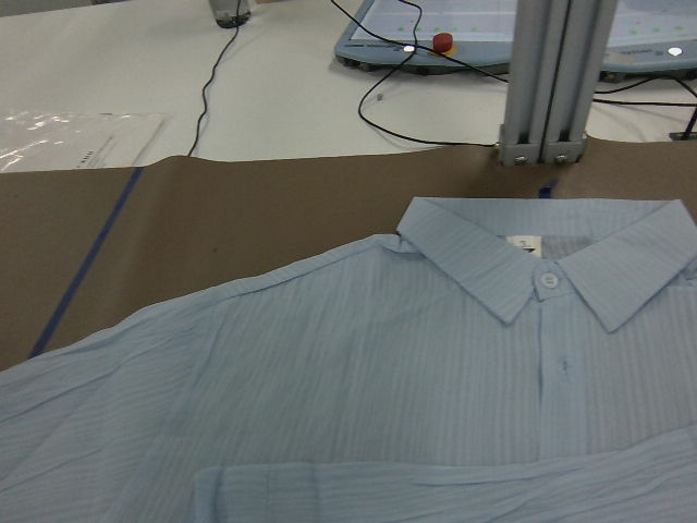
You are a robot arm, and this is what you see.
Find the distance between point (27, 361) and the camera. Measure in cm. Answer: 39.6 cm
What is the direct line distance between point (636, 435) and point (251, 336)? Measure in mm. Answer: 261 mm
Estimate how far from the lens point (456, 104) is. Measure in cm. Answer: 69.1 cm
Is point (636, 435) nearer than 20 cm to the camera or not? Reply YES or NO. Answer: NO
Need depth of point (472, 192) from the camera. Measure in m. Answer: 0.436 m
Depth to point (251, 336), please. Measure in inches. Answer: 14.9 in
